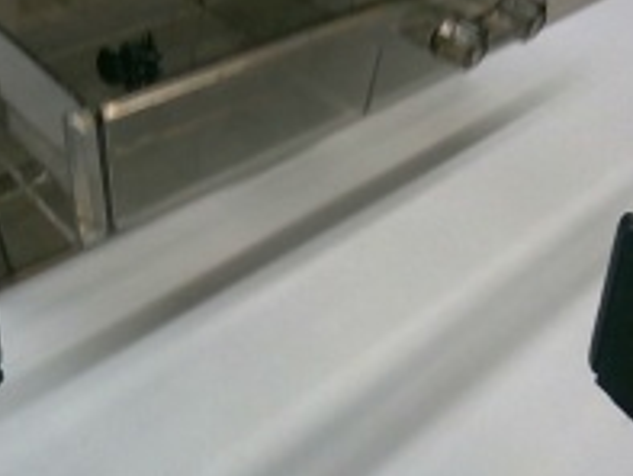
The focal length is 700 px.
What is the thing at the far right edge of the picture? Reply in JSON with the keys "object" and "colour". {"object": "part of a dark, straight-edged object, possibly a gripper finger", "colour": "black"}
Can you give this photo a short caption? Clear-sided structure beside a white surface
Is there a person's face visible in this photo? No, there isn't.
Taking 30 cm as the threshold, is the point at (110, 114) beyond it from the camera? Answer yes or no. no
